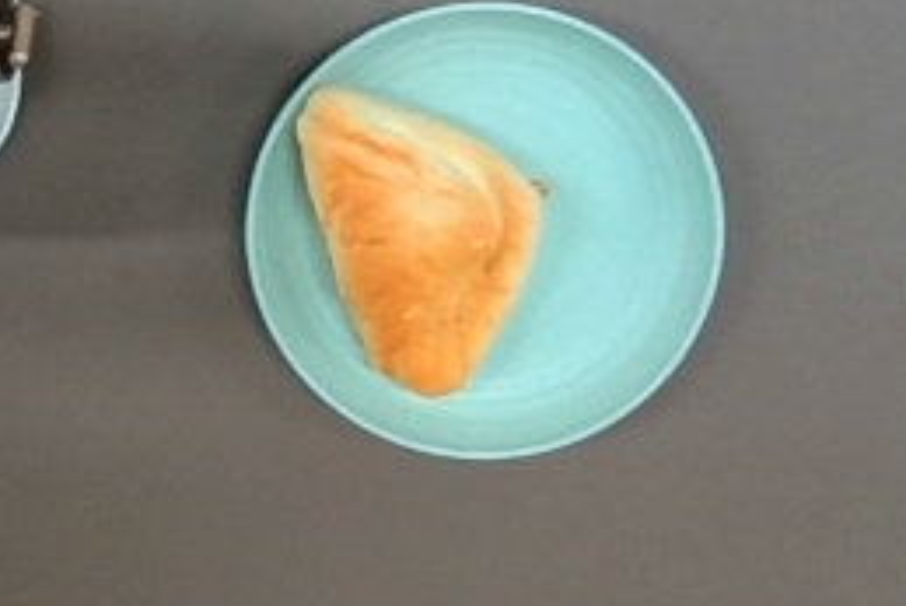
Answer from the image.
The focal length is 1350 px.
Does a 9 cm opening suffice to grasp the green plate across its width?
Options: No | Yes
No

depth from camera for the green plate
Options: 56 cm | 114 cm
56 cm

